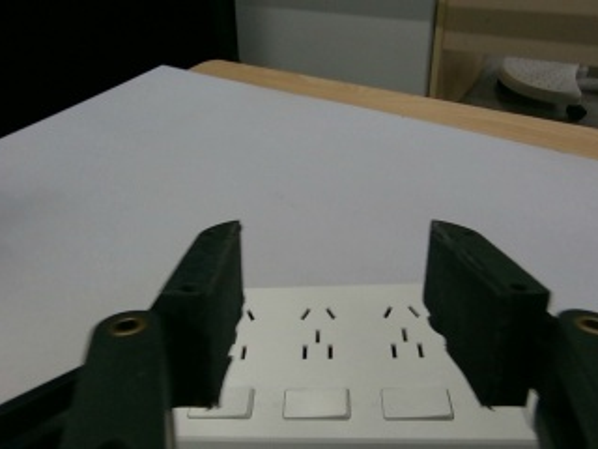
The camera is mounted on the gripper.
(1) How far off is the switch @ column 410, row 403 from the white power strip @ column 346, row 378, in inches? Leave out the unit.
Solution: 1.2
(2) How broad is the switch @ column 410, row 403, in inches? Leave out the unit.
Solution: 0.5
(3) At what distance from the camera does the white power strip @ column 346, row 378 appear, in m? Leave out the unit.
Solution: 0.189
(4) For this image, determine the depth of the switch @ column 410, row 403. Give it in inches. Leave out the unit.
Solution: 7.0
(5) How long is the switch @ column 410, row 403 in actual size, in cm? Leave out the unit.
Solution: 2.8
